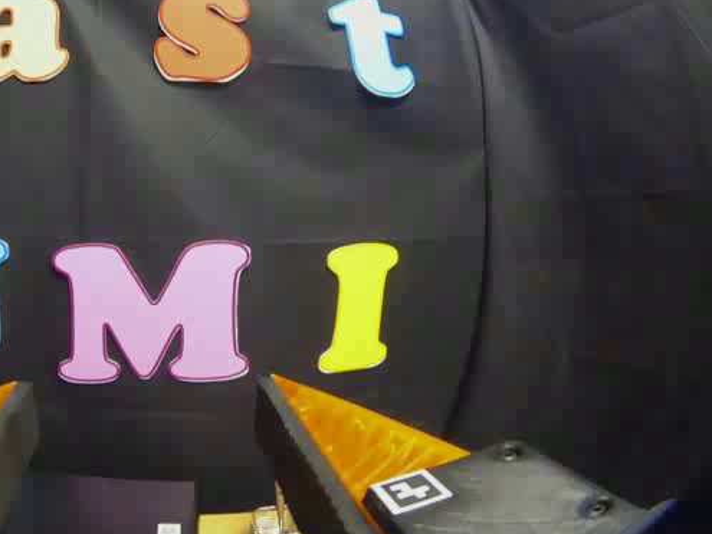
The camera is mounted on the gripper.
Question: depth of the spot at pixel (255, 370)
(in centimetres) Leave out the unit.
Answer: 88.6

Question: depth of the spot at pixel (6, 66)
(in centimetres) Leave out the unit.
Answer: 61.0

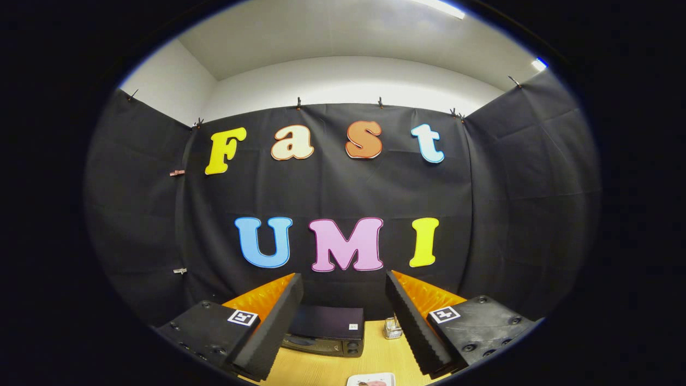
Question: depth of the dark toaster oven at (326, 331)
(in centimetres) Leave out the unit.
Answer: 43.4

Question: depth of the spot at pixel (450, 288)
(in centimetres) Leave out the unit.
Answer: 79.3

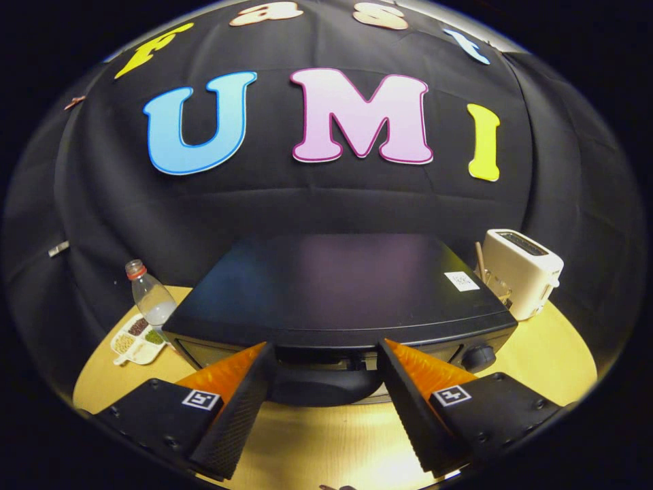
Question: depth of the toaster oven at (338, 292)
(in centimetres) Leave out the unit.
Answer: 19.1

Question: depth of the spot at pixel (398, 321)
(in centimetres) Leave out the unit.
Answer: 15.3

